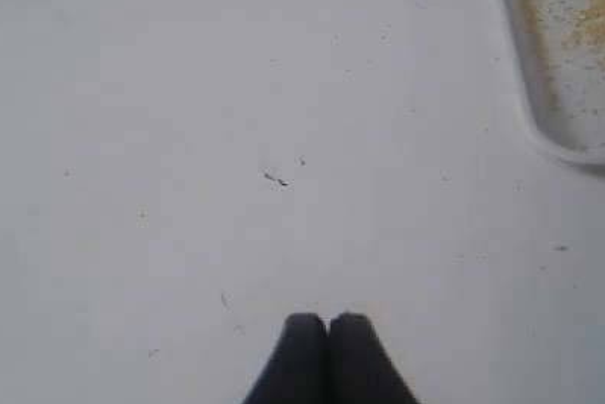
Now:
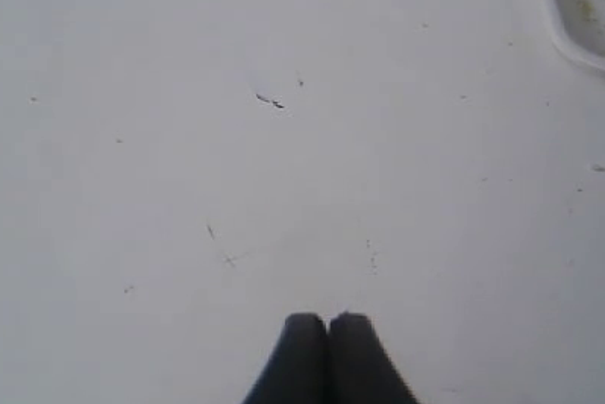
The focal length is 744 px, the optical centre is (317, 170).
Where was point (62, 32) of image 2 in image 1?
[91, 110]
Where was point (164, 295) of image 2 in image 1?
[182, 356]
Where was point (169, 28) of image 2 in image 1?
[186, 107]
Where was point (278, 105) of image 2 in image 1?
[282, 183]
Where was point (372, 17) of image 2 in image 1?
[366, 101]
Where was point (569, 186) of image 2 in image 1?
[533, 263]
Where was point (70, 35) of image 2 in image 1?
[98, 113]
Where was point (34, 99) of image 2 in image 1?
[67, 173]
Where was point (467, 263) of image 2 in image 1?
[444, 332]
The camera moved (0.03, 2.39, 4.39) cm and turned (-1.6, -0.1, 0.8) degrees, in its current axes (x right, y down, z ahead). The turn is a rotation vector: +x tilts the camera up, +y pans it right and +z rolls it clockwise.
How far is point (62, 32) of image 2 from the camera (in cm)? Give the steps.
Same point in image 1: (91, 110)
Lens distortion: small
Without the rotation = (91, 110) rotated by (1.6, 0.1, -0.8) degrees = (91, 92)
Shift in y = 92 - 32 = 60 px
Pixels from centre = 92 - 170 = -78 px
Depth = (focal length · move down - pixels from centre · move ahead) / shift = (744 · 2.39 - (-78) · 4.39) / 60 = (1778.16 - (-342.42)) / 60 = 2120.58 / 60 = 35.3 cm
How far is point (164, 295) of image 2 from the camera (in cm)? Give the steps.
Same point in image 1: (182, 356)
Lens distortion: small
Without the rotation = (182, 356) rotated by (1.6, 0.1, -0.8) degrees = (187, 336)
Shift in y = 336 - 295 = 41 px
Pixels from centre = 336 - 170 = 166 px
Depth = (focal length · move down - pixels from centre · move ahead) / shift = (744 · 2.39 - 166 · 4.39) / 41 = (1778.16 - 728.74) / 41 = 1049.42 / 41 = 25.6 cm
